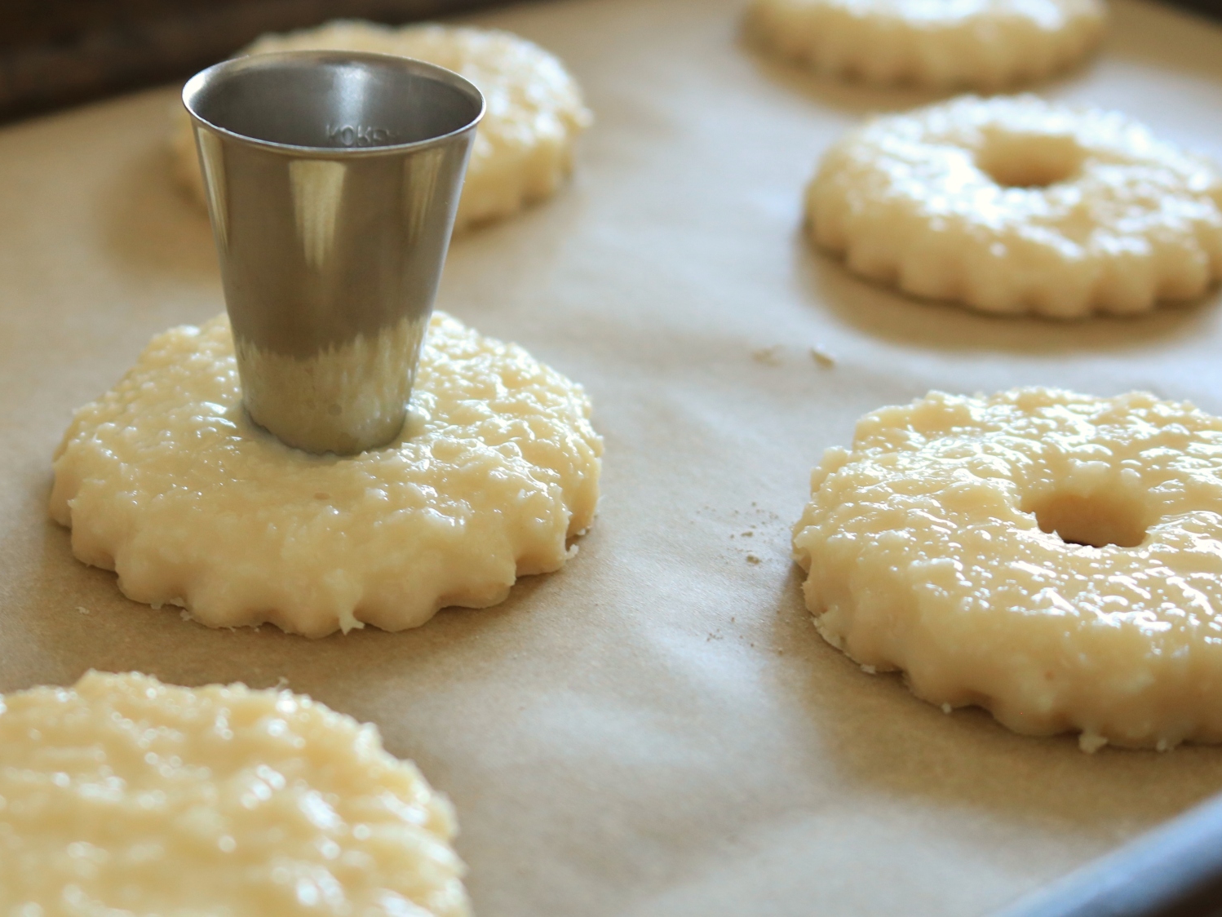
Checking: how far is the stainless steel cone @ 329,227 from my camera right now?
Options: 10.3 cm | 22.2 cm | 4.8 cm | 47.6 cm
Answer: 22.2 cm
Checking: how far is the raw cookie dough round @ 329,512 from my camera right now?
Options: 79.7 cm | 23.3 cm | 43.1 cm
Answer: 23.3 cm
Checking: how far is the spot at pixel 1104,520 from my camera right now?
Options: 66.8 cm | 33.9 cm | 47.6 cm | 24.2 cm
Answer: 24.2 cm
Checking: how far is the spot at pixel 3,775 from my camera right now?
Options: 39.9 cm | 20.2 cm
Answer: 20.2 cm
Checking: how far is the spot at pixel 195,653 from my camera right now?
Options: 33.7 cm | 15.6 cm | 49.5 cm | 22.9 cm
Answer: 22.9 cm
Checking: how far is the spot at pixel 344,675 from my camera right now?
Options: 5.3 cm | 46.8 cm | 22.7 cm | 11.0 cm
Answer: 22.7 cm
